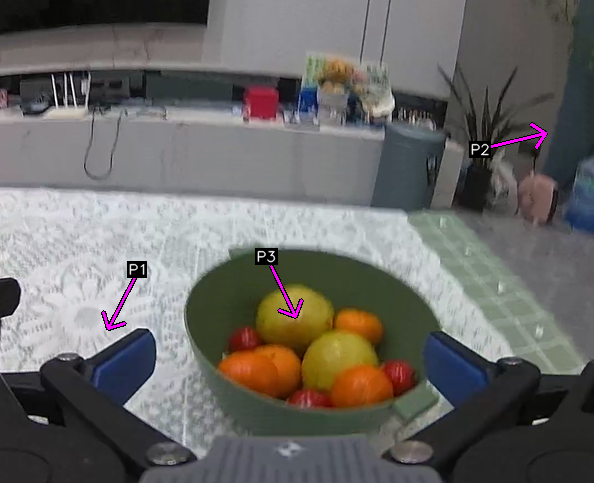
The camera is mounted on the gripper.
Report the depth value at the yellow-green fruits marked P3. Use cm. Approx. 34.6 cm.
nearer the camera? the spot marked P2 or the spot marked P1 The spot marked P1.
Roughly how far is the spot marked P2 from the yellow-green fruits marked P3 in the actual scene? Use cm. Approx. 232.3 cm.
